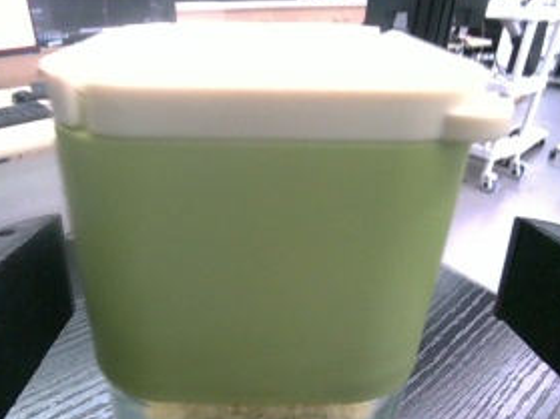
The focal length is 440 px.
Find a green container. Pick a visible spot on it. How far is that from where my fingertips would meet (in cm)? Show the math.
Where the fingertips would meet: at (276, 244), depth ≈ 11.4 cm
Green container: at (263, 163), depth ≈ 5.3 cm
Forward = object depth - fingertip depth = 5.3 - 11.4 = -6.1 cm
Right of the fingertips ≈ -0.7 cm
Down from the fingertips ≈ -1.4 cm
Straight-line distance = √(forward² + right² + down²) = √((-6.1)² + (-0.7)² + (-1.4)²) = 6.3 cm
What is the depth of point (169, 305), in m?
0.063
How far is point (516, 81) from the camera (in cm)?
208.2
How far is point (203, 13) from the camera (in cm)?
235.3
